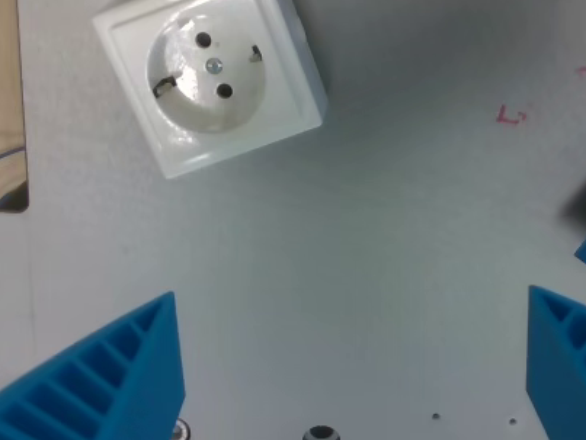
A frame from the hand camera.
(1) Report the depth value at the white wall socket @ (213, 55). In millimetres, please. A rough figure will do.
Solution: 315 millimetres
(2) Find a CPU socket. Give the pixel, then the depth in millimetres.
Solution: CPU socket not found
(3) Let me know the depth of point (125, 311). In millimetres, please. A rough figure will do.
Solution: 393 millimetres
